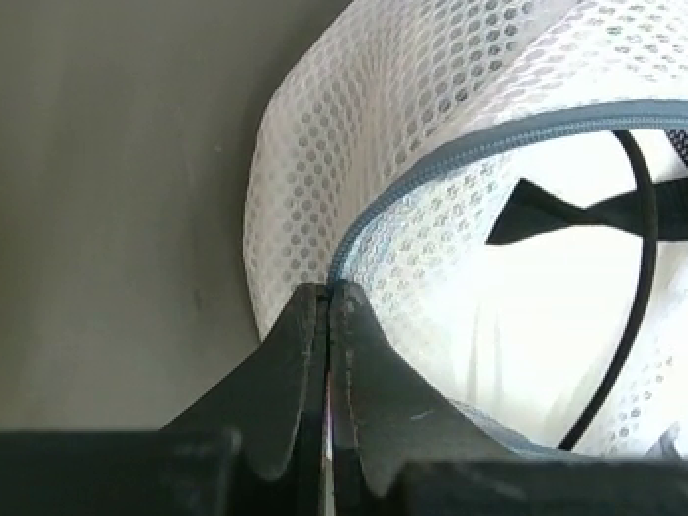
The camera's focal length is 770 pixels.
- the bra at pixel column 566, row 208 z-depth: 20 centimetres
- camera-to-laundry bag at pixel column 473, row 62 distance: 15 centimetres
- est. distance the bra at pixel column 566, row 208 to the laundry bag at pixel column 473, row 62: 7 centimetres
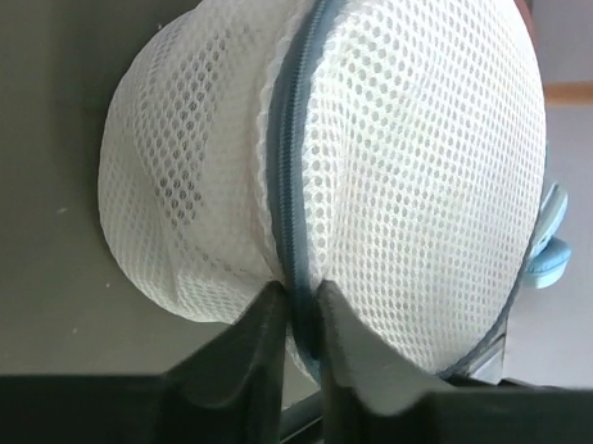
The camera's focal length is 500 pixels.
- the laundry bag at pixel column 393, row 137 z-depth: 16 centimetres
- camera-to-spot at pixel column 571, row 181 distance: 76 centimetres
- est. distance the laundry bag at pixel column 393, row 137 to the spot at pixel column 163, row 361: 17 centimetres
